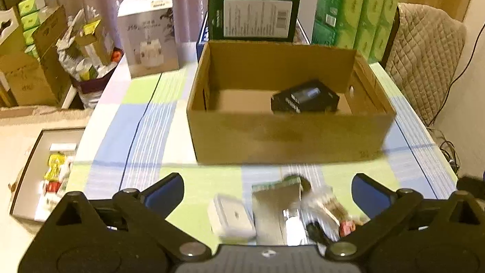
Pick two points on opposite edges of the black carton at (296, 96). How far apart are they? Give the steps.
Real size ≈ 14.7 cm
Edges: (271, 97), (338, 95)
Size in the image = √((338 - 271)² + (97 - 95)²) = 67 px
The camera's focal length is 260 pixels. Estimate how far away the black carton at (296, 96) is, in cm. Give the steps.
Distance = focal length × real size / size in the image = 260 × 14.7 / 67 = 57.0 cm
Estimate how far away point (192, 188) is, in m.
0.41
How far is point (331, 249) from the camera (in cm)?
5.9
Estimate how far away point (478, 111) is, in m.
0.79
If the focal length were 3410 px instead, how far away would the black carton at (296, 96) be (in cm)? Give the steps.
Distance = focal length × real size / size in the image = 3410 × 14.7 / 67 = 748.2 cm
